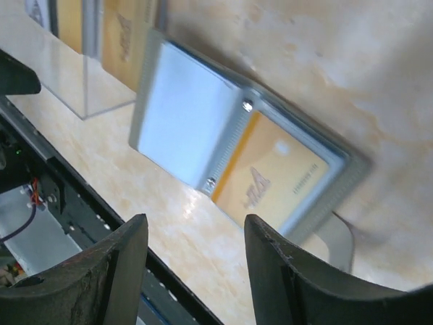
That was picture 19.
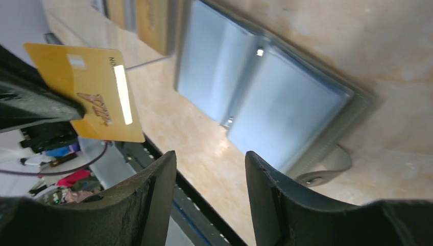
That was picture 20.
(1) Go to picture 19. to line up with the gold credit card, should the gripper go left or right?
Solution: left
